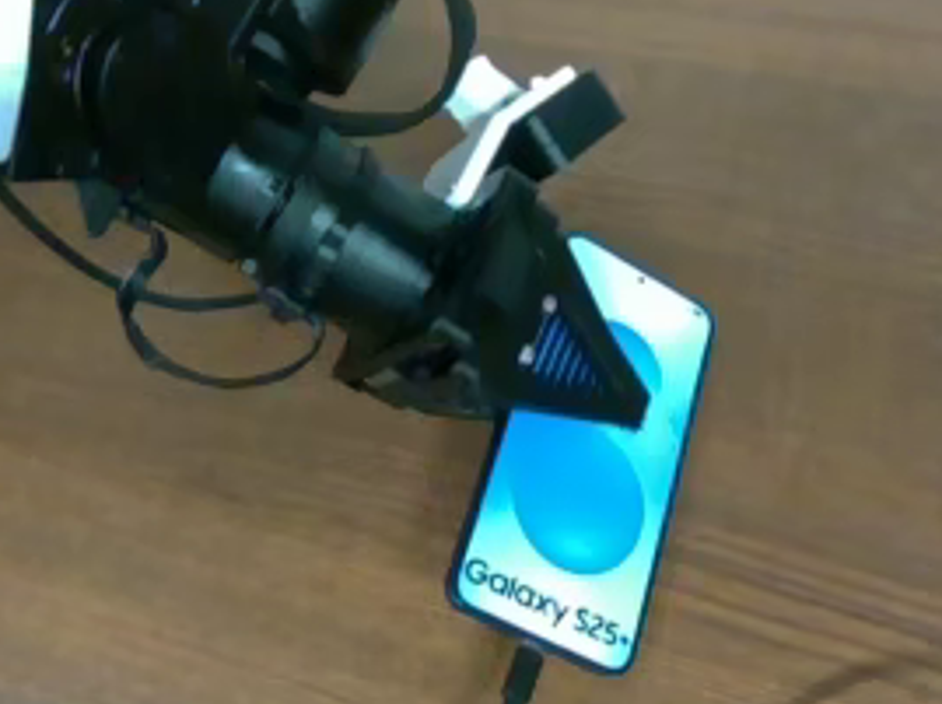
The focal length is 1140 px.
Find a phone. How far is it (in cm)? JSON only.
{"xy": [555, 569], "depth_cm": 40.8}
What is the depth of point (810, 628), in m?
0.41
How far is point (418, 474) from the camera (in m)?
0.47
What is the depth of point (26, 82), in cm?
29.6
